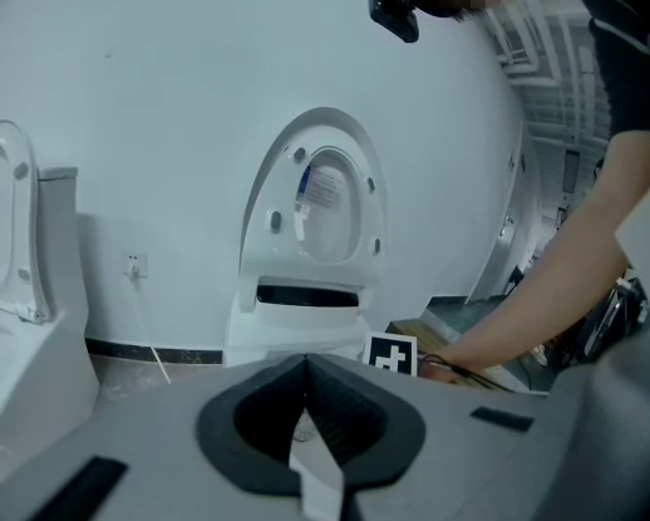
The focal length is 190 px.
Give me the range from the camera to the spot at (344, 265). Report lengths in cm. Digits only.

48.2

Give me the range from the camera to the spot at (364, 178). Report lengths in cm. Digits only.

51.8

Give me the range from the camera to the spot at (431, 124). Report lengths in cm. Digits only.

70.4

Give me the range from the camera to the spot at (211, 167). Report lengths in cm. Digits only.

42.9

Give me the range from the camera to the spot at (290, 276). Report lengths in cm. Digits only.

42.1

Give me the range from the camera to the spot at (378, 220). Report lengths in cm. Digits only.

53.7

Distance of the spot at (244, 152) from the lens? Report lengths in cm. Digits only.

45.3

